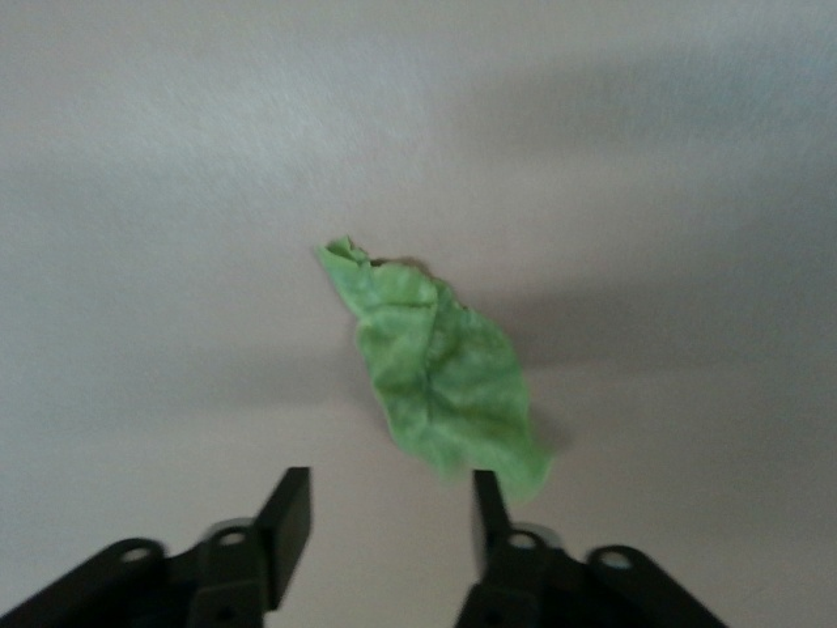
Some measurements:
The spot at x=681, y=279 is 0 millimetres above the table.
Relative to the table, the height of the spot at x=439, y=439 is 25 millimetres.
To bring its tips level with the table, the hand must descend 103 millimetres.
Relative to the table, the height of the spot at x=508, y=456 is 20 millimetres.
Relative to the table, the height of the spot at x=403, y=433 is 25 millimetres.
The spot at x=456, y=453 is 20 millimetres above the table.
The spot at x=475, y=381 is 17 millimetres above the table.
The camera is 233 millimetres above the table.
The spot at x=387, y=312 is 15 millimetres above the table.
